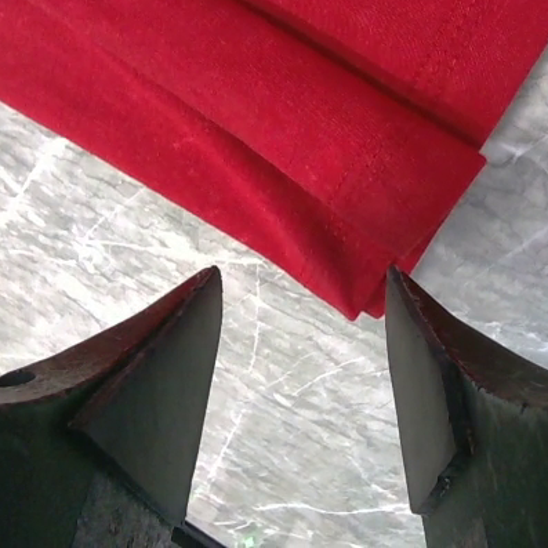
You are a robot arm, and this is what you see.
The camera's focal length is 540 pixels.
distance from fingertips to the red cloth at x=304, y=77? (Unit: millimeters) around 56 mm
